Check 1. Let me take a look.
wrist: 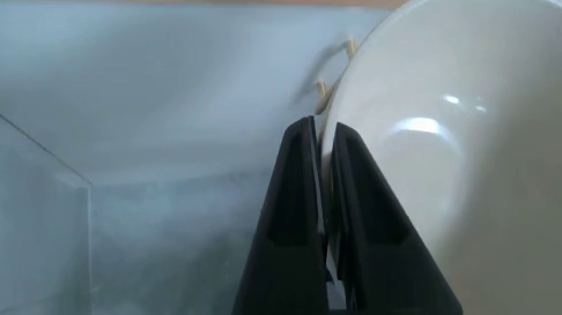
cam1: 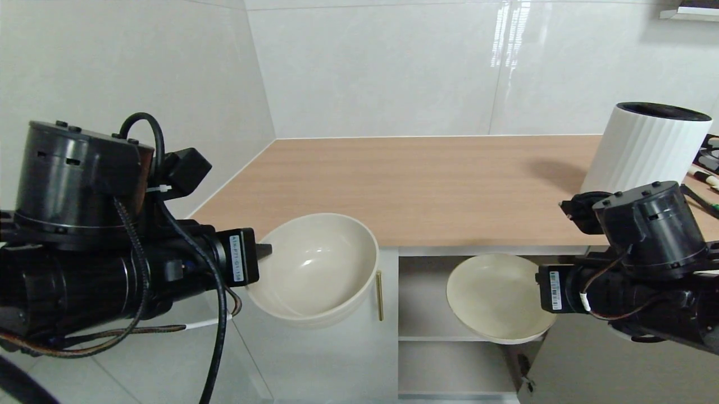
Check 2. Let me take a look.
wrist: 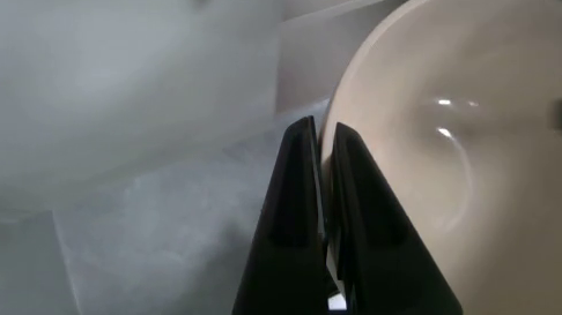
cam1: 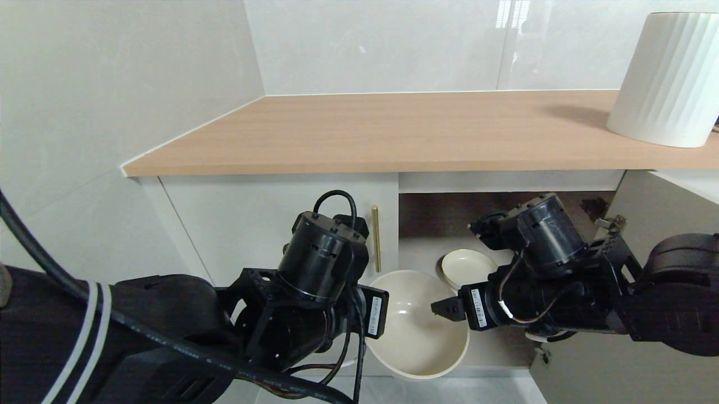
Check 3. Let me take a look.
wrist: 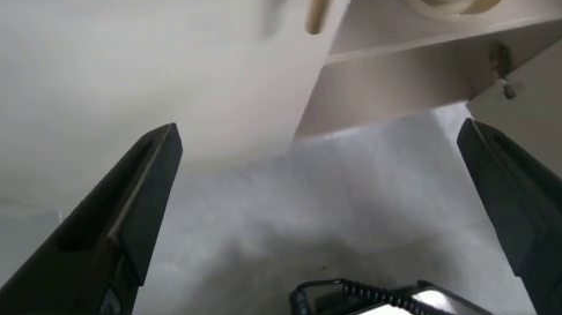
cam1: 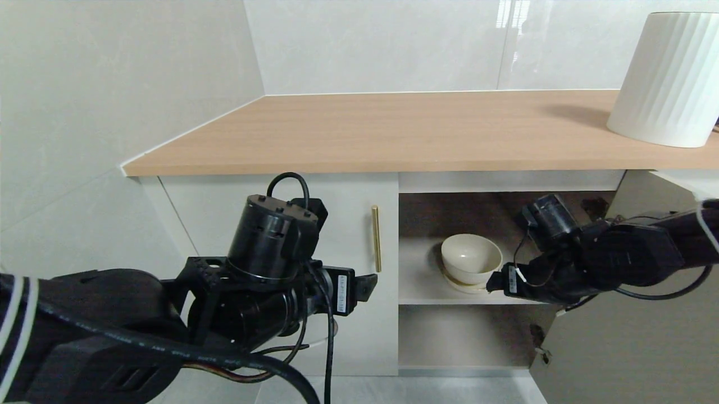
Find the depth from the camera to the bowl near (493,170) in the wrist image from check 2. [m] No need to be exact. ~0.16 m.
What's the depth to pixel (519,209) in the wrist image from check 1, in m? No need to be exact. ~0.15 m.
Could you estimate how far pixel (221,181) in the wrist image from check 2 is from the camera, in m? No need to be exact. ~0.71 m.
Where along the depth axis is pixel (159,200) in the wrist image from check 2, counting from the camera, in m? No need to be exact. ~0.70 m.
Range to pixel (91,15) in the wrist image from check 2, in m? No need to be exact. ~0.21 m.
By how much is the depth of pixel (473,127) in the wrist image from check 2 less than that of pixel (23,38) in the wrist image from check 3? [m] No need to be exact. 0.04 m.
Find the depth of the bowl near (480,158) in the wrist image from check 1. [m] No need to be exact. ~0.16 m.
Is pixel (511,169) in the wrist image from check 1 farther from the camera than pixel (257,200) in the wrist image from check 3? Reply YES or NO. NO.
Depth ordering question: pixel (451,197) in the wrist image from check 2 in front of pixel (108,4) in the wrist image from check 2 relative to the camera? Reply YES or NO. YES.
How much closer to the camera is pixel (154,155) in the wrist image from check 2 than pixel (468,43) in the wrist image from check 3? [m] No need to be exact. 0.14 m.
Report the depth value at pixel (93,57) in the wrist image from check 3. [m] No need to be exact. ~0.24 m.
